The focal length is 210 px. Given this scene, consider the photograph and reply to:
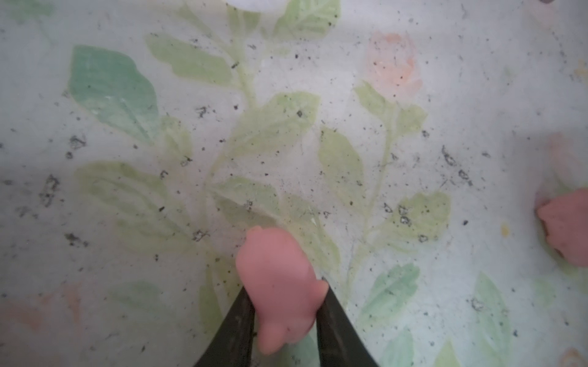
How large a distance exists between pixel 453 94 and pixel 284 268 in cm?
16.2

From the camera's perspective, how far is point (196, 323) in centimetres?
9.4

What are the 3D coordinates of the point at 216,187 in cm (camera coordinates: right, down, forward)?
(-3.5, 0.5, 10.3)

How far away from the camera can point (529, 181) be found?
151 mm

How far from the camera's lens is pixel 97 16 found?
102 millimetres

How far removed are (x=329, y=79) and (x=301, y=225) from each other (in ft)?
0.273

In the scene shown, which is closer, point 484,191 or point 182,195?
point 182,195

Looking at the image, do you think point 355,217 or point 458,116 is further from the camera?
point 458,116

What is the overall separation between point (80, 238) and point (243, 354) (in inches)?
3.23

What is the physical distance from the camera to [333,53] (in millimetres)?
129

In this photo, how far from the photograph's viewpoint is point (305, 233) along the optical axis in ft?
0.360

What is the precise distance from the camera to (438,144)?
137mm

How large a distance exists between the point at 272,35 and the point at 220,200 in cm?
9.4

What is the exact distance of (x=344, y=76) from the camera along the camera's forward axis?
0.421 feet

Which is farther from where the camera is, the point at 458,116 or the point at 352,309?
the point at 458,116

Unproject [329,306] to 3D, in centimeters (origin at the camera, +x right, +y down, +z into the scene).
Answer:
(1.6, 4.5, 7.7)

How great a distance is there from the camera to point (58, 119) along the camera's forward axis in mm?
93

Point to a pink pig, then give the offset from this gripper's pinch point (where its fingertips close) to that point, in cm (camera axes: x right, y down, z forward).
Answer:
(279, 279), offset (-0.2, -1.4, -1.5)
